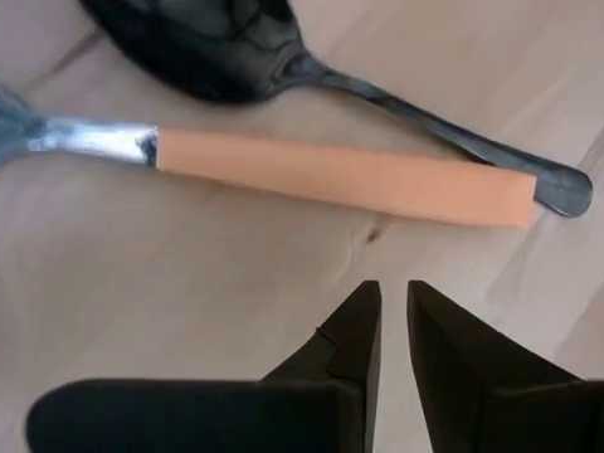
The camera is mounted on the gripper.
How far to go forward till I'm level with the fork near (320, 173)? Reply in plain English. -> It's 0.9 cm.
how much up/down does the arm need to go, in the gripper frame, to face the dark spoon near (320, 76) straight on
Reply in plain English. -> Nudge it 5.7 cm up.
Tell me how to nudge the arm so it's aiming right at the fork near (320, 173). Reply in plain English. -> That's 1.8 cm to the left and 3.3 cm up.
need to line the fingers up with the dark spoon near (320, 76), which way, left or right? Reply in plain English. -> It's left for the dark spoon near (320, 76).
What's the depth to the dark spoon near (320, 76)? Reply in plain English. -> About 11.1 cm.
